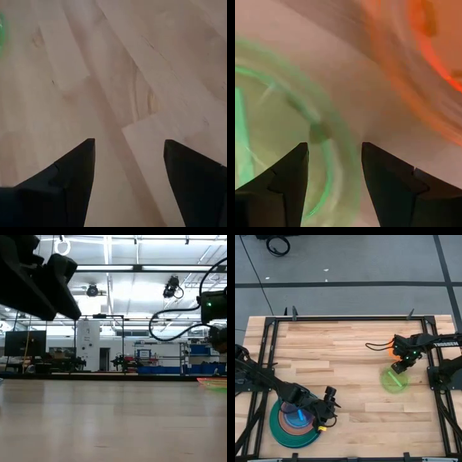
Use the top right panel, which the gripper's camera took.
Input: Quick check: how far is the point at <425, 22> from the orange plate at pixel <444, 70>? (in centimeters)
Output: ~2.2 centimeters
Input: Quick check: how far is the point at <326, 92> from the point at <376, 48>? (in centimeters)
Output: ~3.2 centimeters
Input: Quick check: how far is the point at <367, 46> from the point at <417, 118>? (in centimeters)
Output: ~4.2 centimeters
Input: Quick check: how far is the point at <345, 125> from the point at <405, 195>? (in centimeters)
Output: ~5.1 centimeters
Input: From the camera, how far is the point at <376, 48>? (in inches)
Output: 3.7 inches.
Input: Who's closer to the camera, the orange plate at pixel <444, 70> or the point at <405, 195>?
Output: the point at <405, 195>
